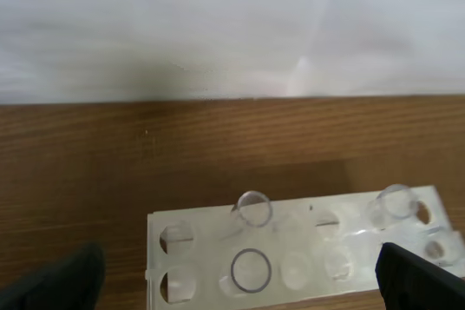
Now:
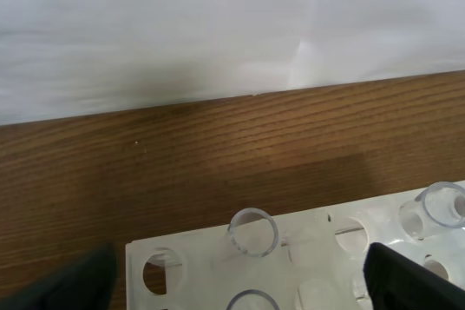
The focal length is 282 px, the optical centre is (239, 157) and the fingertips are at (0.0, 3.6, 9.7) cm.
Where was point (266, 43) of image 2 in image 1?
[270, 56]
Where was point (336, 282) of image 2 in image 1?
[311, 256]
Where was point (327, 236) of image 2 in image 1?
[308, 221]
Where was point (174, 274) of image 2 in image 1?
[175, 248]
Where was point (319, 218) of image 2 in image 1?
[303, 207]
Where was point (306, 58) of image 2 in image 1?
[304, 72]
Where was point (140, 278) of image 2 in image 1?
[157, 242]
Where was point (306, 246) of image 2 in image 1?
[291, 227]
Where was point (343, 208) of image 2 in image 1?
[323, 201]
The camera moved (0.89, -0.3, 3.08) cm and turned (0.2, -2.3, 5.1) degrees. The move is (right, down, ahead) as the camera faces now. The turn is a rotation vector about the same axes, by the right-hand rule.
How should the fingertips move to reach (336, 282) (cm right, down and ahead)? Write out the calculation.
Same point in image 1: (311, 256)
Lens distortion: small
Corrected for the turn = (311, 256) rotated by (-0.2, 2.3, -5.1) degrees = (332, 251)
Parallax in y = 251 - 282 = -31 px
Pixels from centre = 251 - 157 = 94 px
Depth = (focal length * move down - pixels from centre * move ahead) / parallax = (282 * (-0.3) - 94 * 3.08) / (-31) = (-84.6 - 289.52) / (-31) = -374.12 / (-31) = 12.1 cm
Right of the camera = (x - centre x) * depth / focal length = (336 - 239) * 12.1 / 282 = 4.2 cm
Down from the camera = (y - centre y) * depth / focal length = (282 - 157) * 12.1 / 282 = 5.4 cm
Offset = (right, down, depth) - fingertips = (4.2, 5.4, 12.1) - (0.0, 3.6, 9.7) = (4.2, 1.8, 2.4) cm
If I closed now, would that point be between the fingertips? no
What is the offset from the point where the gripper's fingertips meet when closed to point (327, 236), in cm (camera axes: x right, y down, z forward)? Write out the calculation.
Same point in image 1: (308, 221)
Lens distortion: small
Corrected for the turn = (308, 221) rotated by (-0.2, 2.3, -5.1) degrees = (326, 216)
Parallax in y = 216 - 236 = -20 px
Pixels from centre = 216 - 157 = 59 px
Depth = (focal length * move down - pixels from centre * move ahead) / parallax = (282 * (-0.3) - 59 * 3.08) / (-20) = (-84.6 - 181.72) / (-20) = -266.32 / (-20) = 13.3 cm
Right of the camera = (x - centre x) * depth / focal length = (327 - 239) * 13.3 / 282 = 4.2 cm
Down from the camera = (y - centre y) * depth / focal length = (236 - 157) * 13.3 / 282 = 3.7 cm
Offset = (right, down, depth) - fingertips = (4.2, 3.7, 13.3) - (0.0, 3.6, 9.7) = (4.2, 0.1, 3.6) cm
If I closed now, would that point be between the fingertips? no
